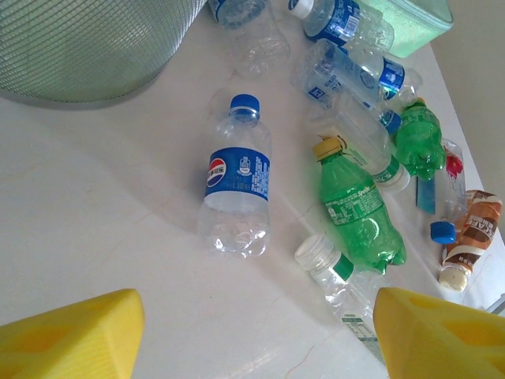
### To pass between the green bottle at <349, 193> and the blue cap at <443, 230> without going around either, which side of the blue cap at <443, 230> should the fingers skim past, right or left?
left

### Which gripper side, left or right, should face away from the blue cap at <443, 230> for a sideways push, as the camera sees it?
left

